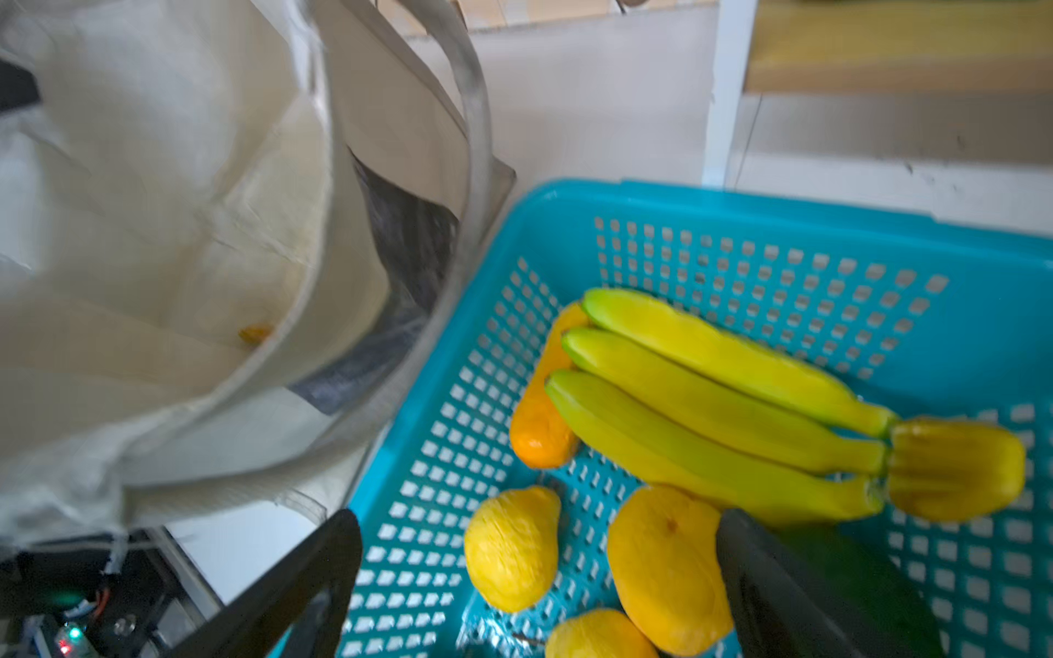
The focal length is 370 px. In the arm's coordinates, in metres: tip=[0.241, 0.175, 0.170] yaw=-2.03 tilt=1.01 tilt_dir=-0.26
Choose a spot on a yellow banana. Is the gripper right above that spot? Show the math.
Yellow banana: pixel (663, 453)
Where the gripper would land: (603, 534)
Gap right in the picture ≈ 0.037 m
Gap up in the picture ≈ 0.036 m
Picture right, in the arm's axes = (cos(yaw), sin(yaw)) = (cos(-2.03), sin(-2.03)) = (-0.443, -0.896)
Picture up, in the arm's axes = (-sin(yaw), cos(yaw)) = (0.896, -0.443)
Move = gap right · picture right + gap up · picture up = 0.037 · (-0.443, -0.896) + 0.036 · (0.896, -0.443) = (0.016, -0.049) m
New position = tip + move = (0.241, 0.175) + (0.016, -0.049) = (0.257, 0.126) m
Distance to move = √(0.016² + (-0.049)²) = 0.052 m
Lined up (within 0.02 m)? 0.052 ≥ 0.02, so no
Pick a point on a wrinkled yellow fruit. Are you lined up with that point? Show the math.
Wrinkled yellow fruit: pixel (510, 535)
Where the gripper would land: (603, 534)
Gap right in the picture ≈ -0.051 m
Gap up in the picture ≈ 0.000 m
Picture right, in the arm's axes = (cos(yaw), sin(yaw)) = (cos(-2.03), sin(-2.03)) = (-0.443, -0.896)
Picture up, in the arm's axes = (-sin(yaw), cos(yaw)) = (0.896, -0.443)
Move = gap right · picture right + gap up · picture up = -0.051 · (-0.443, -0.896) + 0.000 · (0.896, -0.443) = (0.023, 0.046) m
New position = tip + move = (0.241, 0.175) + (0.023, 0.046) = (0.264, 0.221) m
Distance to move = √(0.023² + 0.046²) = 0.051 m
Lined up (within 0.02 m)? 0.051 ≥ 0.02, so no
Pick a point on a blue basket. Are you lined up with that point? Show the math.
Blue basket: pixel (916, 305)
Where the gripper would land: (603, 534)
Gap right in the picture ≈ 0.156 m
Gap up in the picture ≈ 0.084 m
Picture right, in the arm's axes = (cos(yaw), sin(yaw)) = (cos(-2.03), sin(-2.03)) = (-0.443, -0.896)
Picture up, in the arm's axes = (-sin(yaw), cos(yaw)) = (0.896, -0.443)
Move = gap right · picture right + gap up · picture up = 0.156 · (-0.443, -0.896) + 0.084 · (0.896, -0.443) = (0.006, -0.177) m
New position = tip + move = (0.241, 0.175) + (0.006, -0.177) = (0.247, -0.002) m
Distance to move = √(0.006² + (-0.177)²) = 0.177 m
Lined up (within 0.02 m)? 0.177 ≥ 0.02, so no
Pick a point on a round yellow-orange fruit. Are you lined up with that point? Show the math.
Round yellow-orange fruit: pixel (601, 634)
Where the gripper would land: (603, 534)
Gap right in the picture ≈ -0.006 m
Gap up in the picture ≈ -0.040 m
Picture right, in the arm's axes = (cos(yaw), sin(yaw)) = (cos(-2.03), sin(-2.03)) = (-0.443, -0.896)
Picture up, in the arm's axes = (-sin(yaw), cos(yaw)) = (0.896, -0.443)
Move = gap right · picture right + gap up · picture up = -0.006 · (-0.443, -0.896) + (-0.040) · (0.896, -0.443) = (-0.033, 0.023) m
New position = tip + move = (0.241, 0.175) + (-0.033, 0.023) = (0.208, 0.198) m
Distance to move = √((-0.033)² + 0.023²) = 0.040 m
Lined up (within 0.02 m)? 0.040 ≥ 0.02, so no
